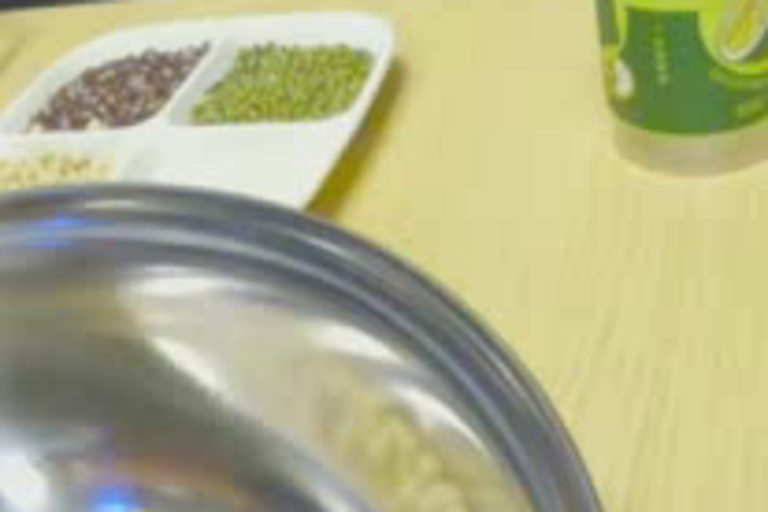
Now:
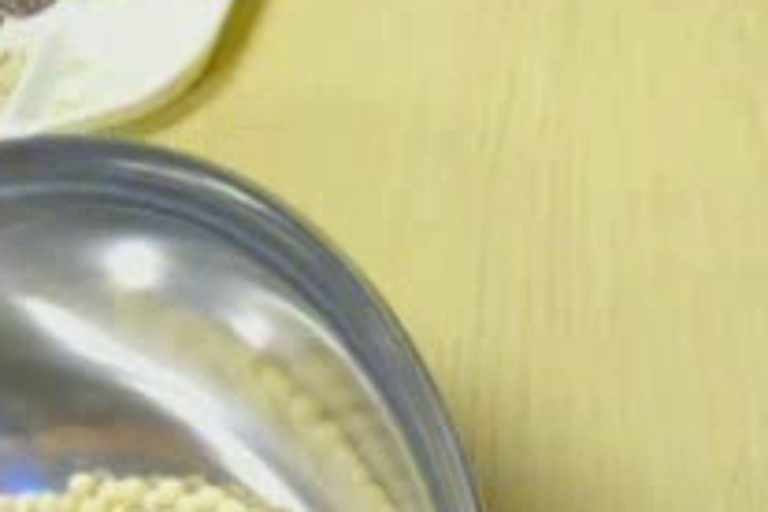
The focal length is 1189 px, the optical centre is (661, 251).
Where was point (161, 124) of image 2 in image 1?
hidden
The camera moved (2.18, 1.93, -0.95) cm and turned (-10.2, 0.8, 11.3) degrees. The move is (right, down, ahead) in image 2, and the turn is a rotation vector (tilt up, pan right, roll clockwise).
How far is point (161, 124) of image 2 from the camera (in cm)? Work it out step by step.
In image 1: hidden, so can't triangulate
Estimated depth: about 36.3 cm
